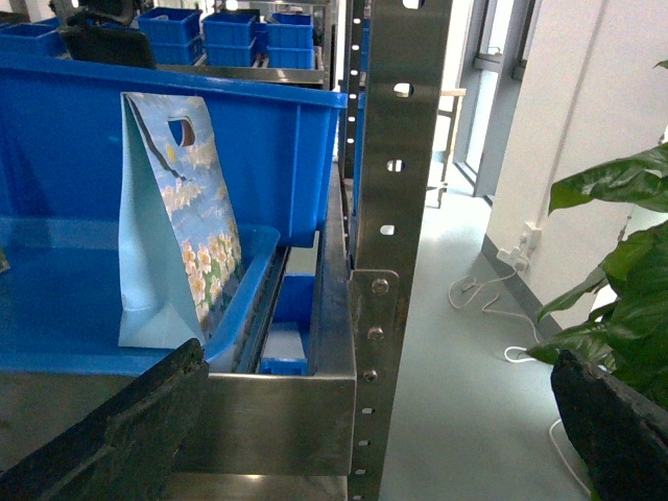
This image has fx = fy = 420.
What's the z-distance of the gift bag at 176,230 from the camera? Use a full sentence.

Relative to the camera, the gift bag at 176,230 sits at a depth of 24.8cm.

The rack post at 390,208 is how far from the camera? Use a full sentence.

In this image, the depth of the rack post at 390,208 is roughly 30.2cm.

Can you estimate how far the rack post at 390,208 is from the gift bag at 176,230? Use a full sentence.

The 3D distance between the gift bag at 176,230 and the rack post at 390,208 comes to 14.6cm.

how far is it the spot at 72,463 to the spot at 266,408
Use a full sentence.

The direct distance between the spot at 72,463 and the spot at 266,408 works out to 17.1cm.

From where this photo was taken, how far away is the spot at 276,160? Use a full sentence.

From the viewpoint of this photo, the spot at 276,160 is 43.6cm away.

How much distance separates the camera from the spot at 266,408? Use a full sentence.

From the viewpoint of this photo, the spot at 266,408 is 22.6cm away.

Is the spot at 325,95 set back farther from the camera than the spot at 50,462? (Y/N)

Y

